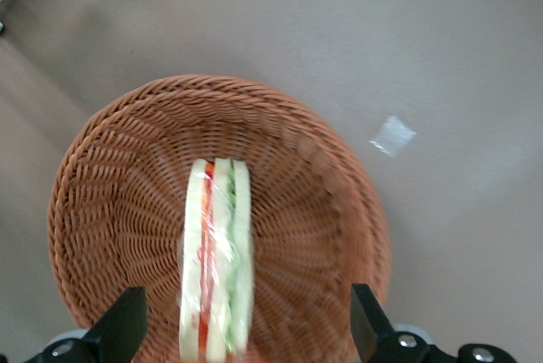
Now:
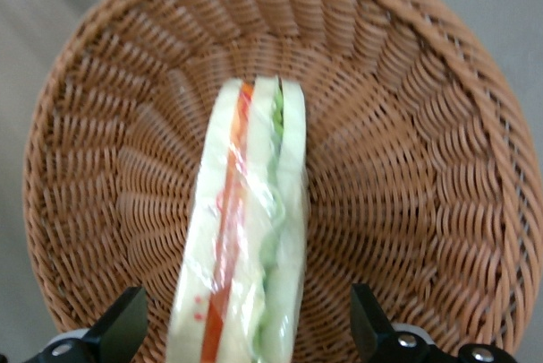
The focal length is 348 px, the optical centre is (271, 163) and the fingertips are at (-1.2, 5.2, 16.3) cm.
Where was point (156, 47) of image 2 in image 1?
[141, 134]
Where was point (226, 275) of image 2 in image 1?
[208, 300]
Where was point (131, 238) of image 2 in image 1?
[129, 265]
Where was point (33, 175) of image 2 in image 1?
[56, 231]
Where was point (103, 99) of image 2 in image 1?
[102, 171]
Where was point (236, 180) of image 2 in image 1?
[208, 239]
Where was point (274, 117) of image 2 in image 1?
[229, 190]
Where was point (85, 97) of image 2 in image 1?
[90, 172]
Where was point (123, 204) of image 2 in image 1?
[121, 241]
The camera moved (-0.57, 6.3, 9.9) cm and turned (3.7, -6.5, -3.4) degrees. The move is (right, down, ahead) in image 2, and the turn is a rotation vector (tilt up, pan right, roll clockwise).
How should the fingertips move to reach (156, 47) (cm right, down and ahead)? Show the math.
Same point in image 1: (141, 134)
Lens distortion: small
Corrected for the turn = (141, 134) rotated by (-3.7, 6.5, 3.4) degrees = (186, 151)
Parallax in y = 151 - 47 = 104 px
Pixels from centre = 151 - 163 = -12 px
Depth = (focal length * move down - pixels from centre * move ahead) / parallax = (348 * 6.3 - (-12) * 9.9) / 104 = (2192.4 - (-118.8)) / 104 = 2311.2 / 104 = 22.2 cm
Right of the camera = (x - centre x) * depth / focal length = (156 - 271) * 22.2 / 348 = -7.3 cm
Down from the camera = (y - centre y) * depth / focal length = (47 - 163) * 22.2 / 348 = -7.4 cm
From the fingertips = (right, down, depth) - fingertips = (-7.3, -7.4, 22.2) - (-1.2, 5.2, 16.3) = (-6.1, -12.6, 5.9) cm
Would the fingertips close on that exact spot? no
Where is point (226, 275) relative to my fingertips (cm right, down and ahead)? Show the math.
Same point in image 1: (208, 300)
Lens distortion: small
Corrected for the turn = (208, 300) rotated by (-3.7, 6.5, 3.4) degrees = (238, 321)
Parallax in y = 321 - 275 = 46 px
Pixels from centre = 321 - 163 = 158 px
Depth = (focal length * move down - pixels from centre * move ahead) / parallax = (348 * 6.3 - 158 * 9.9) / 46 = (2192.4 - 1564.2) / 46 = 628.2 / 46 = 13.7 cm
Right of the camera = (x - centre x) * depth / focal length = (226 - 271) * 13.7 / 348 = -1.8 cm
Down from the camera = (y - centre y) * depth / focal length = (275 - 163) * 13.7 / 348 = 4.4 cm
From the fingertips = (right, down, depth) - fingertips = (-1.8, 4.4, 13.7) - (-1.2, 5.2, 16.3) = (-0.6, -0.8, -2.6) cm
Would the fingertips close on that exact spot? maybe
